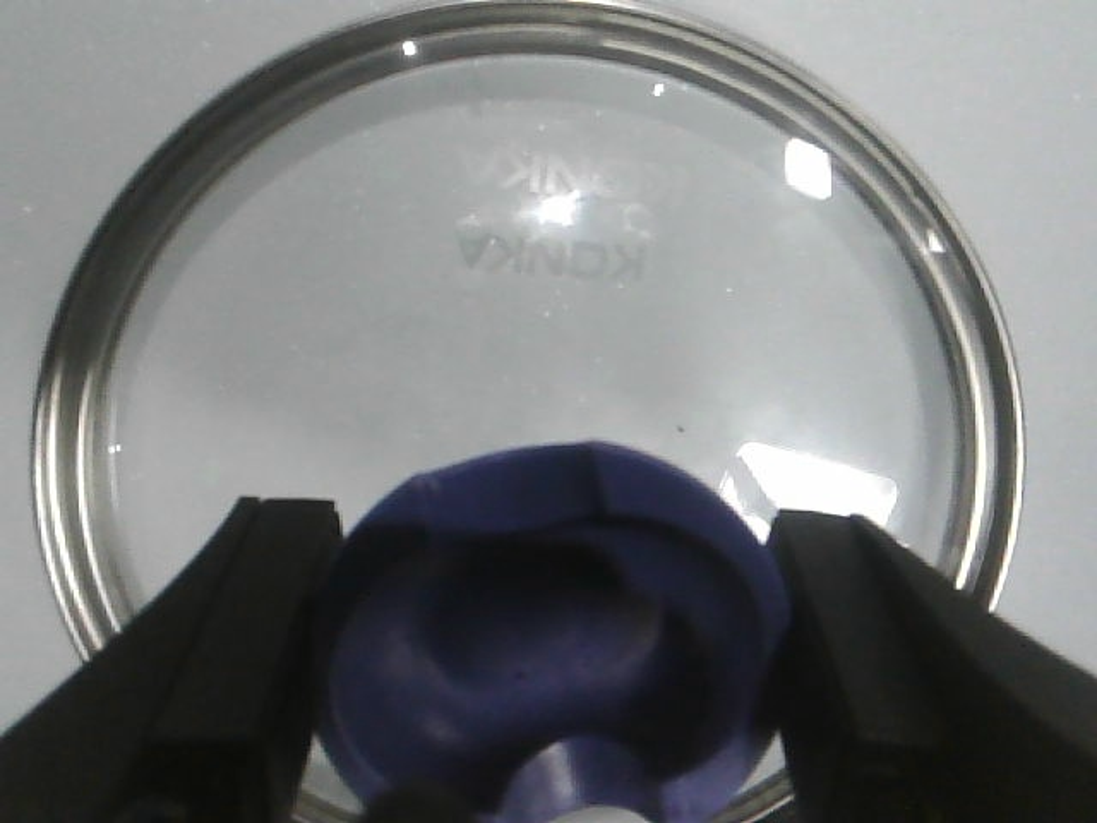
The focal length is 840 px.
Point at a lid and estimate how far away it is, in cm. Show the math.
Pixel: (463, 232)
Opposite edges: (52, 340), (987, 289)
Span in the image = sqrt((987 - 52)**2 + (340 - 289)**2) = 936 px
Physical span ~ 16.7 cm
Depth = focal length * physical span / span in the image = 840 * 16.7 / 936 = 15.0 cm
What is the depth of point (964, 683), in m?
0.08
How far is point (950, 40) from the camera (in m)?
0.15
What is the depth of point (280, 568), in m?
0.10
